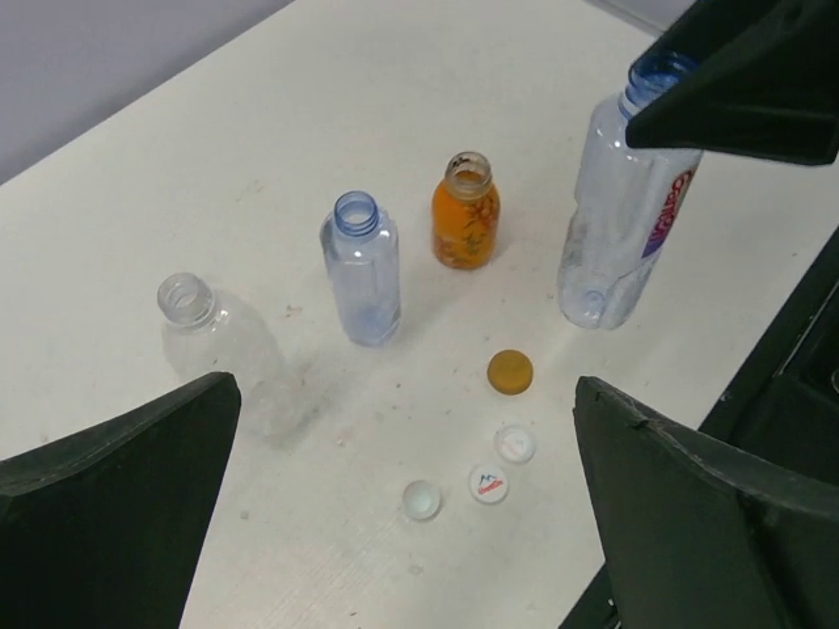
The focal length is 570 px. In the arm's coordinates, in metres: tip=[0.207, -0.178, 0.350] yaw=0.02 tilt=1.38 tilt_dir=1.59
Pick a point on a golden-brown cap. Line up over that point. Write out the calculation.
Golden-brown cap: at (510, 372)
Where the gripper would land: (407, 544)
Error right in the image ~ 0.088 m
Error up in the image ~ 0.145 m
Image right, in the arm's axes = (cos(yaw), sin(yaw)) = (cos(0.02), sin(0.02)) = (1.000, 0.020)
Image up, in the arm's axes = (-sin(yaw), cos(yaw)) = (-0.020, 1.000)
Move = error right * image right + error up * image up = 0.088 * (1.000, 0.020) + 0.145 * (-0.020, 1.000) = (0.085, 0.147) m
Target = tip + move = (0.207, -0.178) + (0.085, 0.147) = (0.292, -0.031) m
Length of the move = sqrt(0.085**2 + 0.147**2) = 0.170 m
Already lined up (within 0.02 m)? 0.170 >= 0.02, so no
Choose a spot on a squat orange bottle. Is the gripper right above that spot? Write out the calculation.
Squat orange bottle: at (466, 211)
Where the gripper would land: (407, 544)
Error right in the image ~ 0.043 m
Error up in the image ~ 0.260 m
Image right, in the arm's axes = (cos(yaw), sin(yaw)) = (cos(0.02), sin(0.02)) = (1.000, 0.020)
Image up, in the arm's axes = (-sin(yaw), cos(yaw)) = (-0.020, 1.000)
Move = error right * image right + error up * image up = 0.043 * (1.000, 0.020) + 0.260 * (-0.020, 1.000) = (0.038, 0.261) m
Target = tip + move = (0.207, -0.178) + (0.038, 0.261) = (0.245, 0.083) m
Length of the move = sqrt(0.038**2 + 0.261**2) = 0.264 m
Lined up (within 0.02 m)? 0.264 >= 0.02, so no
